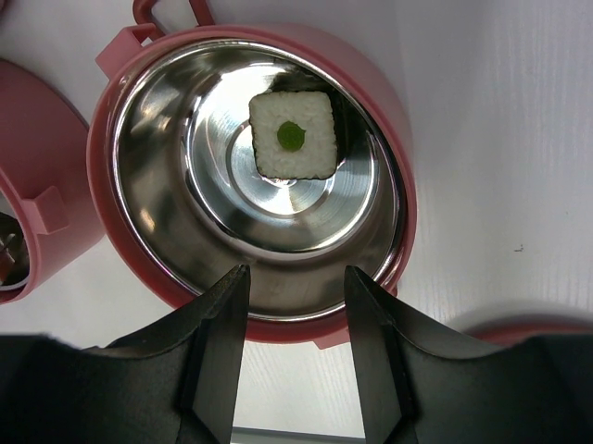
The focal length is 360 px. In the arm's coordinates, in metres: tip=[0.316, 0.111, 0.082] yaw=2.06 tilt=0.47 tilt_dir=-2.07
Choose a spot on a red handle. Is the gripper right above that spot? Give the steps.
Red handle: pixel (202, 13)
Going straight down, the gripper lands at: (329, 204)
Offset right in the picture ≈ -0.064 m
Offset up in the picture ≈ 0.097 m
Picture right, in the arm's axes = (cos(yaw), sin(yaw)) = (cos(2.06), sin(2.06)) = (-0.470, 0.883)
Picture up, in the arm's axes = (-sin(yaw), cos(yaw)) = (-0.883, -0.470)
Move = offset right * picture right + offset up * picture up = -0.064 * (-0.470, 0.883) + 0.097 * (-0.883, -0.470) = (-0.056, -0.102) m
New position = tip + move = (0.316, 0.111) + (-0.056, -0.102) = (0.260, 0.009) m
Length of the move = sqrt((-0.056)^2 + (-0.102)^2) = 0.116 m
Lined up (within 0.02 m)? 0.116 >= 0.02, so no
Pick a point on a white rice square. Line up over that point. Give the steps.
White rice square: pixel (306, 108)
Going straight down, the gripper lands at: (329, 204)
Offset right in the picture ≈ -0.007 m
Offset up in the picture ≈ 0.058 m
Picture right, in the arm's axes = (cos(yaw), sin(yaw)) = (cos(2.06), sin(2.06)) = (-0.470, 0.883)
Picture up, in the arm's axes = (-sin(yaw), cos(yaw)) = (-0.883, -0.470)
Move = offset right * picture right + offset up * picture up = -0.007 * (-0.470, 0.883) + 0.058 * (-0.883, -0.470) = (-0.048, -0.033) m
New position = tip + move = (0.316, 0.111) + (-0.048, -0.033) = (0.268, 0.078) m
Length of the move = sqrt((-0.048)^2 + (-0.033)^2) = 0.058 m
Lined up before moving (within 0.02 m)? 0.058 >= 0.02, so no
